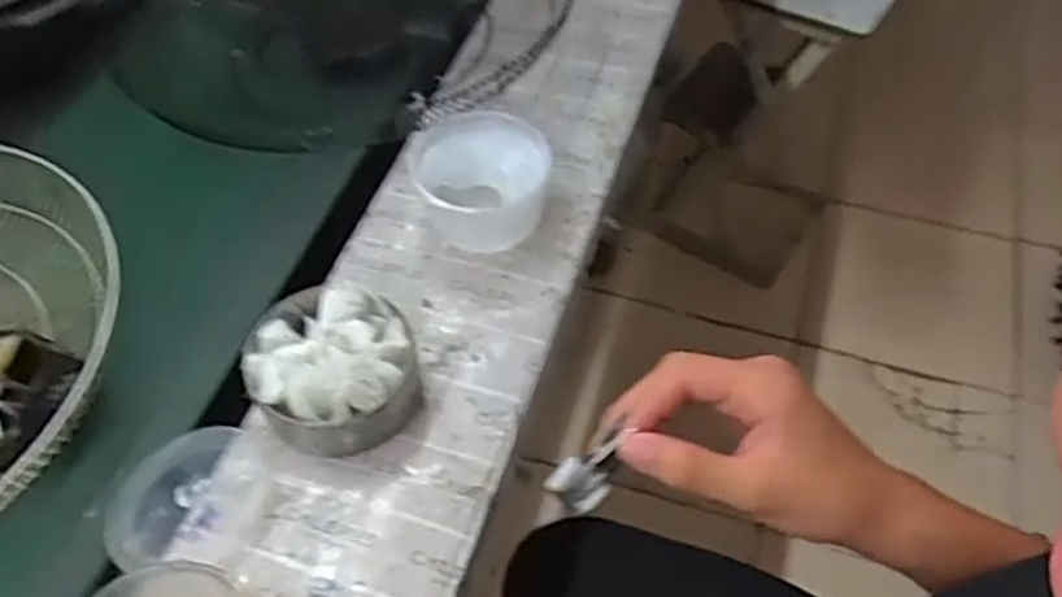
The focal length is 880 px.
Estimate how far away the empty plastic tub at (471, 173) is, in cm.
75.3
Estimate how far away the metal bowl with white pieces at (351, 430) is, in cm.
64.1
